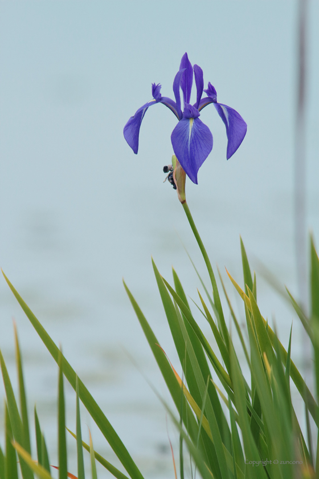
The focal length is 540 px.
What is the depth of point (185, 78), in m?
0.547
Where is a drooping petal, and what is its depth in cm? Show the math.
Position in the image: (191, 145)
Opposite edges: (190, 118), (193, 182)
Size in the image = √((193 - 190)² + (182 - 118)²) = 64 px
Actual size ≈ 5.7 cm
Depth = focal length · actual size / size in the image = 540 · 5.7 / 64 = 48.1 cm
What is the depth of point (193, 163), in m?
0.483
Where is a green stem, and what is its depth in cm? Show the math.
Position in the image: (209, 270)
Opposite edges: (185, 201), (226, 340)
Size in the image = √((226 - 185)² + (340 - 201)²) = 145 px
Actual size ≈ 13.1 cm
Depth = focal length · actual size / size in the image = 540 · 13.1 / 145 = 48.8 cm
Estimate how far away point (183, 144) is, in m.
0.485
